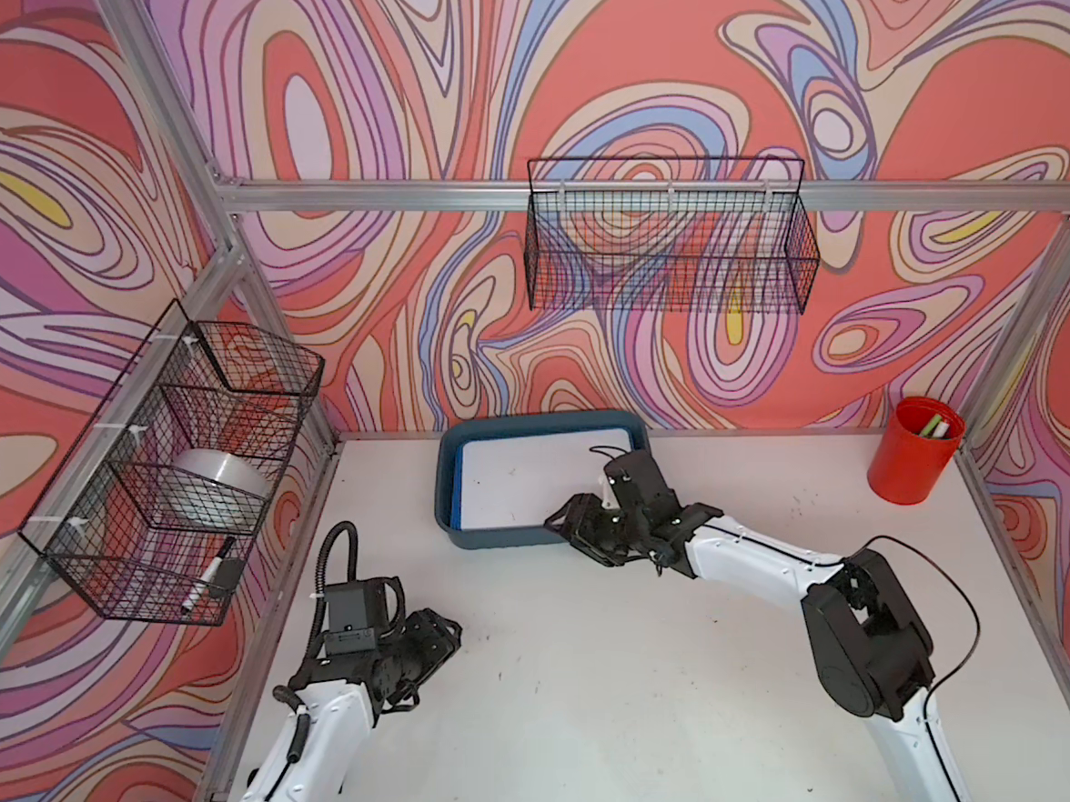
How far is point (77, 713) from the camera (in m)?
0.695
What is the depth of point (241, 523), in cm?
76.0
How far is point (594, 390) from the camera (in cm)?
119.7
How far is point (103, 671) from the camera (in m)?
0.729
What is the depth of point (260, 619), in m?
1.038
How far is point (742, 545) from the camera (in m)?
0.690
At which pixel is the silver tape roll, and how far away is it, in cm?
(229, 485), 70.8 cm
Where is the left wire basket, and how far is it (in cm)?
(162, 494), 71.6 cm
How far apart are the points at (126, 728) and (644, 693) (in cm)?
61.7
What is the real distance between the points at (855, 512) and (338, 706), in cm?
86.0
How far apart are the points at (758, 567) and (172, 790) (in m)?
0.773
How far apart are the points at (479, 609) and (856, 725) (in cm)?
58.0
